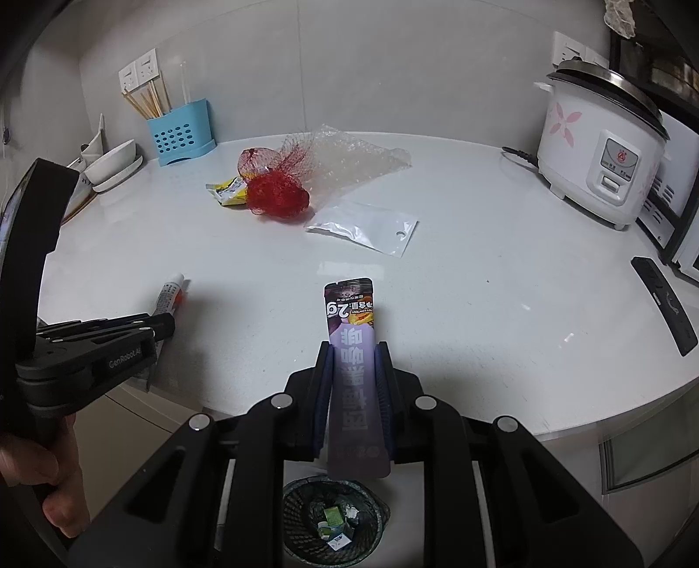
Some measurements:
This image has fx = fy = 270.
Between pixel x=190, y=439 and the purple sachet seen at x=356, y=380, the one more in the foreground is pixel x=190, y=439.
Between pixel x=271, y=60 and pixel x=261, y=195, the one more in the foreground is pixel x=261, y=195.
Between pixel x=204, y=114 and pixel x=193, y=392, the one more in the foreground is pixel x=193, y=392.
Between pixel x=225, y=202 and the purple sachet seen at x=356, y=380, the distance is 27.1cm.
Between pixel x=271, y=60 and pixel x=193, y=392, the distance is 58.5cm.
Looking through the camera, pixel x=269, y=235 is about 25.4cm away.
